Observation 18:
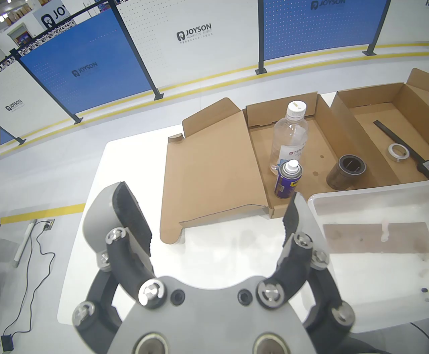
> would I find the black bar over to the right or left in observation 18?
right
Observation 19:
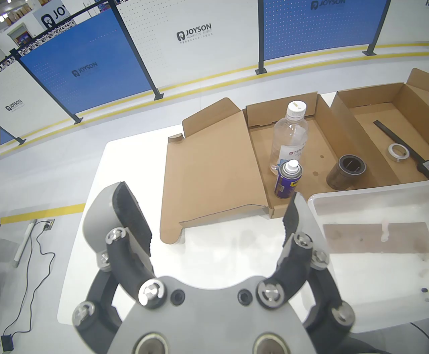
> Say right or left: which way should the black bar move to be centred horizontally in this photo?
left
